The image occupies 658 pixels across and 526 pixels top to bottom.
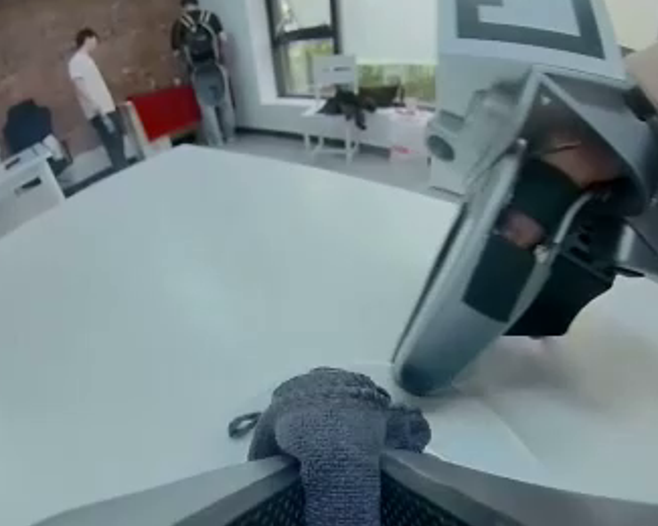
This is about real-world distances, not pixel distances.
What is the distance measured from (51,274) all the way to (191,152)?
1.054ft

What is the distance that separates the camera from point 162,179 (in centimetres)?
41.2

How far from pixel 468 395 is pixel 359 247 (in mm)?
146

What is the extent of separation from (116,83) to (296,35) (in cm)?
204.7

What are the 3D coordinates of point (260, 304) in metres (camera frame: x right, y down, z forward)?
(-0.047, 0.028, 0.206)

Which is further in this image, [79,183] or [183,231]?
[79,183]

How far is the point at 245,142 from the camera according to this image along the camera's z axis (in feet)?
11.236

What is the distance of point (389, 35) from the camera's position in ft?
7.487

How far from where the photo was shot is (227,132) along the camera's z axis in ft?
11.435

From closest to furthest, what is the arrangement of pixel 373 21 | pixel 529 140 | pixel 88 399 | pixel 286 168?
pixel 529 140 → pixel 88 399 → pixel 286 168 → pixel 373 21

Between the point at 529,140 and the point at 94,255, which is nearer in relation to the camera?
the point at 529,140

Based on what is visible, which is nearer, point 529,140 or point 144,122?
point 529,140

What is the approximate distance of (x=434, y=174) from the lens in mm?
2116

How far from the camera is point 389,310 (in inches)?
7.66

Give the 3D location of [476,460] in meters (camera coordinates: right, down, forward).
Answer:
(0.065, 0.085, 0.109)

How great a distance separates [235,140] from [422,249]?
3816 mm

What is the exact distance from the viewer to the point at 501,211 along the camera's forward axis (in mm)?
94

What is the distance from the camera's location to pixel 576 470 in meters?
0.097

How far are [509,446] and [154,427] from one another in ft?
0.581

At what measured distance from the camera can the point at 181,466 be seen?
121 mm

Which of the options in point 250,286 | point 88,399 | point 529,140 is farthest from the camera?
point 250,286

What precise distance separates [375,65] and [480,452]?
3052 millimetres

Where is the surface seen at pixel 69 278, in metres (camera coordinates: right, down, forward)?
(-0.249, 0.009, 0.245)
